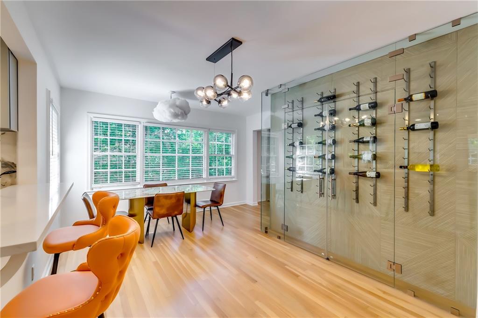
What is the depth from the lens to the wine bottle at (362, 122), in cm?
251.2
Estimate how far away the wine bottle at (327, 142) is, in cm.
293.9
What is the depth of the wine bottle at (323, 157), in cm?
294.7
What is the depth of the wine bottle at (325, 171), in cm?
299.3
